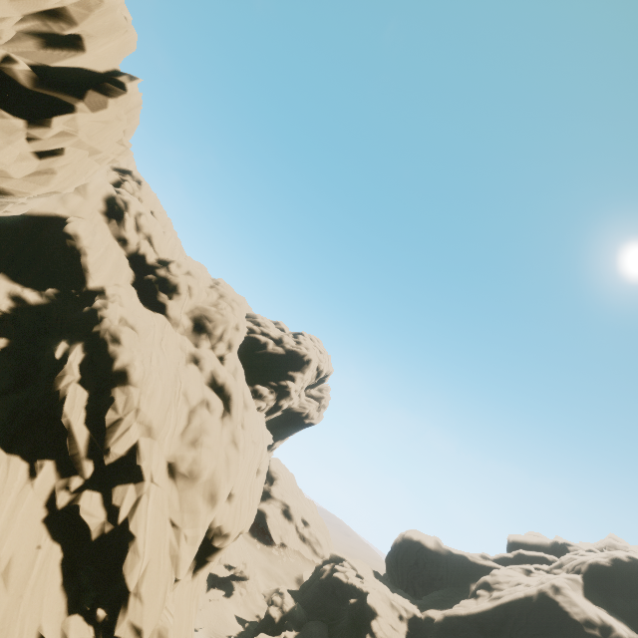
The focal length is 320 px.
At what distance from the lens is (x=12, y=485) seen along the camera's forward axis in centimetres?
1547

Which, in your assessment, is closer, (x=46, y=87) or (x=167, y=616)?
(x=46, y=87)

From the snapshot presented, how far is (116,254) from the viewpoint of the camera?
2942 centimetres

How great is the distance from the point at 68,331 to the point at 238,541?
219 ft

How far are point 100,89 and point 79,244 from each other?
53.0 ft

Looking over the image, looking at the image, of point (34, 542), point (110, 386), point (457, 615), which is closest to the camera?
point (34, 542)

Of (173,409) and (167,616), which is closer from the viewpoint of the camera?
(167,616)

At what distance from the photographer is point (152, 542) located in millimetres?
17891

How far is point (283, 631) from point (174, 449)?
49.4 meters

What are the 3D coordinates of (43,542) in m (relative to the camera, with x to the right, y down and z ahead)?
(-13.20, 10.72, 15.28)

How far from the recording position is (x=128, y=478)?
1911cm

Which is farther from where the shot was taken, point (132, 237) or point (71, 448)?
point (132, 237)

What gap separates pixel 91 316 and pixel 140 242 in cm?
1298

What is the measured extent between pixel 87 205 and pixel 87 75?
19633 millimetres

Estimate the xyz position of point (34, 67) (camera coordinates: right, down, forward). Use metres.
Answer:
(-11.13, -9.84, 12.48)

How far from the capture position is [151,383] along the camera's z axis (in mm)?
22344

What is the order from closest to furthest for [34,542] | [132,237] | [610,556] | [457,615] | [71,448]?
[34,542] → [71,448] → [132,237] → [457,615] → [610,556]

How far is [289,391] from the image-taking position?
4847 cm

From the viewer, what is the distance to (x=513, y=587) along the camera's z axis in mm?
50469

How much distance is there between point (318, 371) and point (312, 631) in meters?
40.2

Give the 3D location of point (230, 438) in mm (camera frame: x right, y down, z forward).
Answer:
(-7247, 9785, 26203)

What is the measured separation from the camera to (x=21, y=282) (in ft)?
75.8

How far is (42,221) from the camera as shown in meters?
26.1
